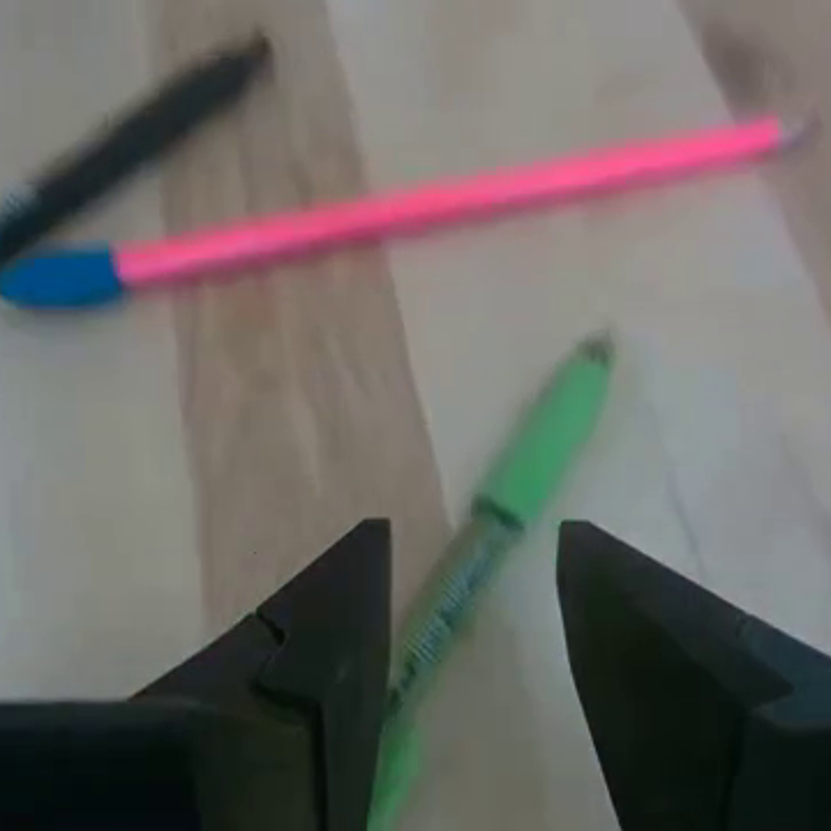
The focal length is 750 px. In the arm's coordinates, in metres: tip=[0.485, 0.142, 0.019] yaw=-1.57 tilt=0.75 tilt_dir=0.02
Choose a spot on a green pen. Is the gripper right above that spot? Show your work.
Green pen: at (502, 520)
Going straight down, the gripper lands at: (468, 580)
Offset right in the image ≈ 0.006 m
Offset up in the image ≈ 0.010 m
Image right, in the arm's axes = (cos(yaw), sin(yaw)) = (cos(-1.57), sin(-1.57)) = (0.001, -1.000)
Image up, in the arm's axes = (-sin(yaw), cos(yaw)) = (1.000, 0.001)
Move = offset right * image right + offset up * image up = 0.006 * (0.001, -1.000) + 0.010 * (1.000, 0.001) = (0.010, -0.006) m
New position = tip + move = (0.485, 0.142) + (0.010, -0.006) = (0.495, 0.136) m
Length of the move = sqrt(0.010^2 + (-0.006)^2) = 0.012 m
Lined up (within 0.02 m)? 0.012 < 0.02, so yes
